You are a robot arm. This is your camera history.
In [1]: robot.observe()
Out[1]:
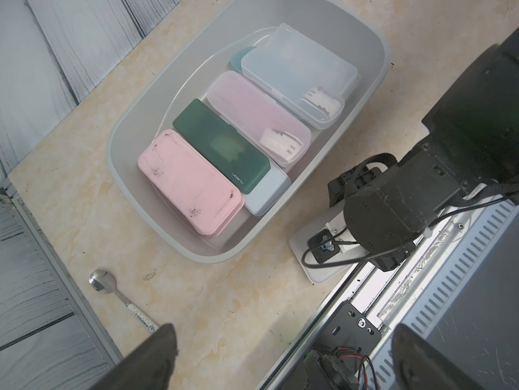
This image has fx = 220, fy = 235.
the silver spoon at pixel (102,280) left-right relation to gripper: left
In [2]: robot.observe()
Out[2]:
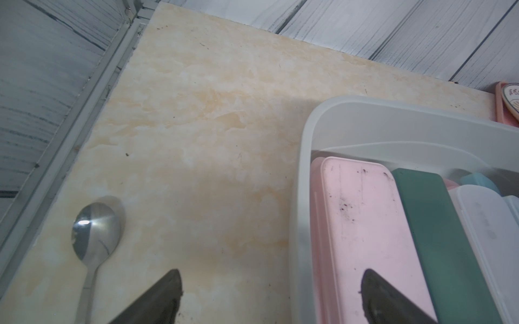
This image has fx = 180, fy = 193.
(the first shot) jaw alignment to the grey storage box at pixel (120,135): 282 millimeters to the left, 13 millimeters up
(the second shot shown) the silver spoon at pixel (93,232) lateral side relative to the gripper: left
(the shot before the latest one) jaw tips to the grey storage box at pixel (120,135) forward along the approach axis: 342 millimeters
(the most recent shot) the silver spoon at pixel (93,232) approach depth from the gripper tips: 51 millimeters
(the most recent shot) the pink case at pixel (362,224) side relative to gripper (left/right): right
